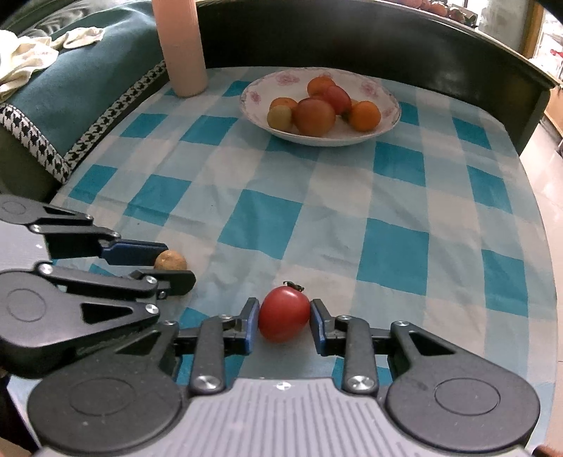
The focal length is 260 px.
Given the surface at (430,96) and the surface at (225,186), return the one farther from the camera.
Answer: I think the surface at (430,96).
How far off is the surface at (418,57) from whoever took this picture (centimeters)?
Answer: Maybe 27.1 cm.
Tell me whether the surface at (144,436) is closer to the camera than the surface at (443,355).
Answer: Yes.
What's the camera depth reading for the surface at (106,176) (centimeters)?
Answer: Looks like 25.4 cm.
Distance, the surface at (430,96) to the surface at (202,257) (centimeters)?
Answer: About 38.8 cm.
